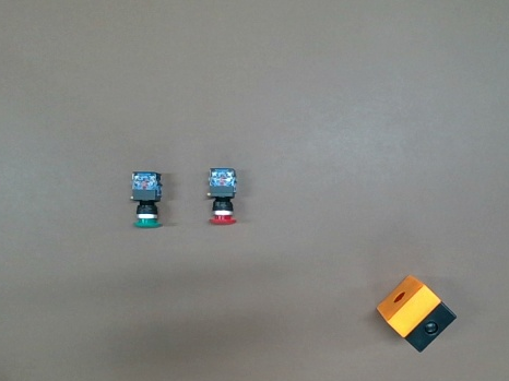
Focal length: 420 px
the block at pixel [412, 309] z distance from camera: 57.1 cm
the block at pixel [412, 309] real width: 9.0 cm
